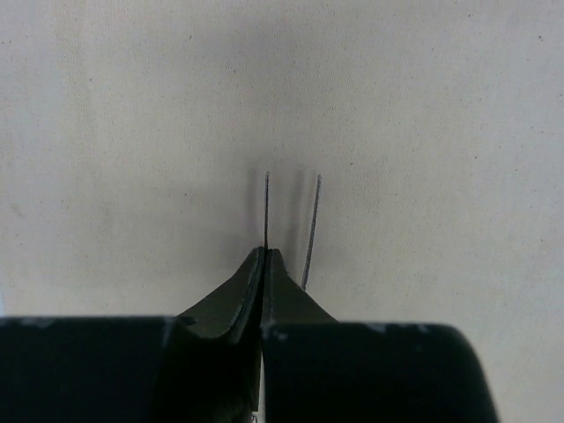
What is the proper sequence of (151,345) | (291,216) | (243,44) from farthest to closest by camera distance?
1. (291,216)
2. (243,44)
3. (151,345)

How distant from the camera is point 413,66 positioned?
0.428ft

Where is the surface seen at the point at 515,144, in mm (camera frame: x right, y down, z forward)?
(98, -29, 142)

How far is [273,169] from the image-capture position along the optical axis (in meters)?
0.142

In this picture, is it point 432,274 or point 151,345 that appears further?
point 432,274

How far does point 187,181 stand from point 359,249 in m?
0.081

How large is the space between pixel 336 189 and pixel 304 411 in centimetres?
12.3

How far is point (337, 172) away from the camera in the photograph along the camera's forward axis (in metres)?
0.143

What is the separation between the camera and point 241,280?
0.103 meters

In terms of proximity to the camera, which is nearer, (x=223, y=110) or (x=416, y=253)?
(x=223, y=110)

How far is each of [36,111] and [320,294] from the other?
140 millimetres

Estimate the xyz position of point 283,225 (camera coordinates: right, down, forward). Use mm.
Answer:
(1, 4, 151)

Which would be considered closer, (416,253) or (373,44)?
(373,44)

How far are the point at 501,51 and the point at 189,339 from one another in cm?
15.1

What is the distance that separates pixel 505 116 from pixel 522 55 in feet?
0.074

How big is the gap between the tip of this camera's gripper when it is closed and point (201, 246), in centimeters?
3.0

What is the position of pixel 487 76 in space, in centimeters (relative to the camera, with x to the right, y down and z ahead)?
(8.0, -5.4, 13.2)

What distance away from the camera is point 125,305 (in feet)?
0.530

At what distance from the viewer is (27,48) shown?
0.125 metres

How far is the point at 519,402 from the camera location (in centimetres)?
18.9

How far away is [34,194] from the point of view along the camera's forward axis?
0.469 ft

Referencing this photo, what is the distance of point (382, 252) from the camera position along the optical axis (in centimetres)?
15.6

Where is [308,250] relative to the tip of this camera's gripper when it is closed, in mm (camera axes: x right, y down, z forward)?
(18, -1, 5)

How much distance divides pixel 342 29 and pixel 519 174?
0.096m

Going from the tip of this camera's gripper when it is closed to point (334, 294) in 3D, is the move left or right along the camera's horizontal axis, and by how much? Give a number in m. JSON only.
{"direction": "right", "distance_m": 0.030}

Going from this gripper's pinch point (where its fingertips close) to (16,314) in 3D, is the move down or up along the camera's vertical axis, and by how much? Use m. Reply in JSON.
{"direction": "down", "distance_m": 0.030}

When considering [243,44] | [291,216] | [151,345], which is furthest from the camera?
[291,216]
